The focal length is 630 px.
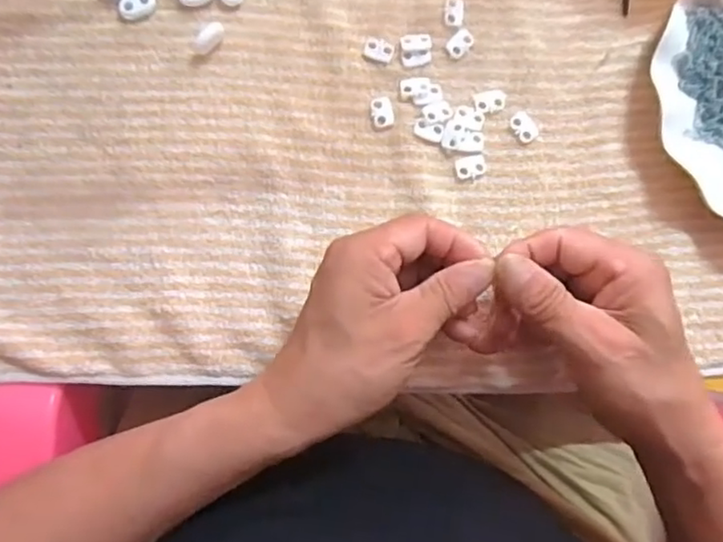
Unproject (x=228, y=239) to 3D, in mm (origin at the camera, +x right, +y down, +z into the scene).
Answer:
(-79, -19, 373)

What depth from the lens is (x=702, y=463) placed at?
0.956 ft

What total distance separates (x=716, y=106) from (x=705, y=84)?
16 millimetres

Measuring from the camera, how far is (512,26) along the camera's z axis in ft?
1.309

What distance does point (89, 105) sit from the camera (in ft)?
1.244

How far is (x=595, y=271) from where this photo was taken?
1.019ft

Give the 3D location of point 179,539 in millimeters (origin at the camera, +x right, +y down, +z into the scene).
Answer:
(-90, 133, 314)

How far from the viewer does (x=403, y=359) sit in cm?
29.2

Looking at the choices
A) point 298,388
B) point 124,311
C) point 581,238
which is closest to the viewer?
point 298,388

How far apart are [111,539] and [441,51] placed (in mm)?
326

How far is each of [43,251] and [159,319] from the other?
0.080 metres

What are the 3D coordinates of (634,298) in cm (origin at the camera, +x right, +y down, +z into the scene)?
(12.8, 1.3, 29.9)

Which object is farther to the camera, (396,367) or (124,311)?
(124,311)

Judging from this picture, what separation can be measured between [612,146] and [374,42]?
16.3cm

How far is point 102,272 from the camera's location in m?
0.366

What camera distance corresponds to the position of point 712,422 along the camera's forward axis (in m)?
0.293

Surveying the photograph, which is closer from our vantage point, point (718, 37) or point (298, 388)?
point (298, 388)

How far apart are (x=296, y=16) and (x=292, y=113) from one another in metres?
0.063

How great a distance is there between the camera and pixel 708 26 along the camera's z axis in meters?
0.388

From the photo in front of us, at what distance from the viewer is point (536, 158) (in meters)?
0.394

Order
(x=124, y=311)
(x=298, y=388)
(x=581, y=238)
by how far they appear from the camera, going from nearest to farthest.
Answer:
(x=298, y=388)
(x=581, y=238)
(x=124, y=311)

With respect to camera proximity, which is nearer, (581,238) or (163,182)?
(581,238)

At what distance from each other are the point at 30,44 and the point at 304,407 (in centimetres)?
28.6
